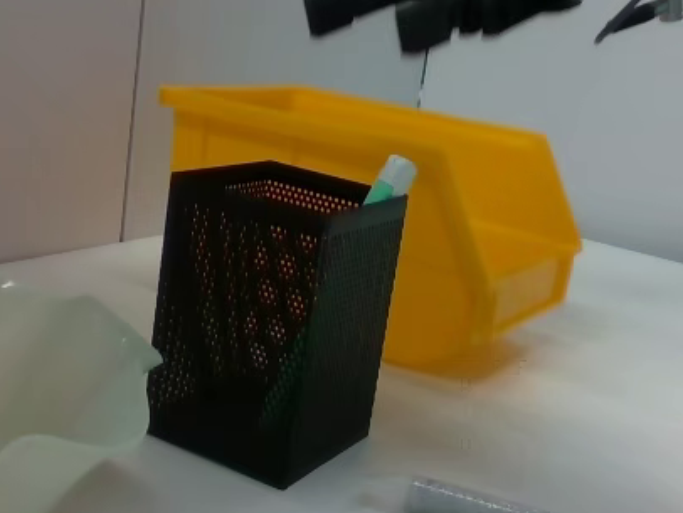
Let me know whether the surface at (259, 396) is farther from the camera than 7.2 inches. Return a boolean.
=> true
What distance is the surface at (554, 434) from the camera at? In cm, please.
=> approximately 49.0 centimetres
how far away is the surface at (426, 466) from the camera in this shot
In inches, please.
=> approximately 17.1 inches
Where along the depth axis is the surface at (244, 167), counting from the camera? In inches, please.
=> approximately 17.3 inches
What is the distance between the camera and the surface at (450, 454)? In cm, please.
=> approximately 44.9 centimetres
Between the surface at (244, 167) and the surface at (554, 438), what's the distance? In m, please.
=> approximately 0.193 metres
